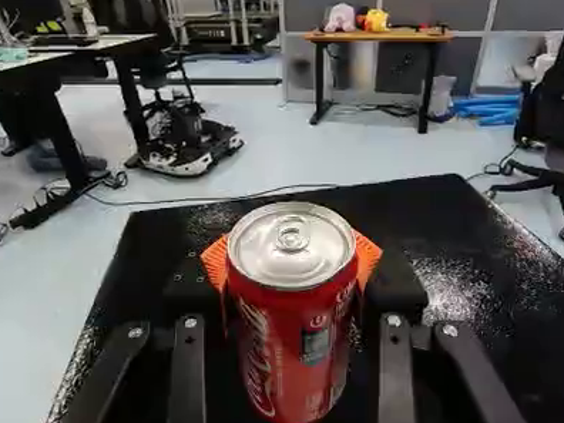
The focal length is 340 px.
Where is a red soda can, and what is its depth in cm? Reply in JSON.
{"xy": [294, 325], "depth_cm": 13.6}
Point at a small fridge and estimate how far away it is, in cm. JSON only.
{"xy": [519, 304], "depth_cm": 30.3}
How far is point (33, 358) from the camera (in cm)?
113.4
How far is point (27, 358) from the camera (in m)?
1.135
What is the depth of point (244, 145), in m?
2.567
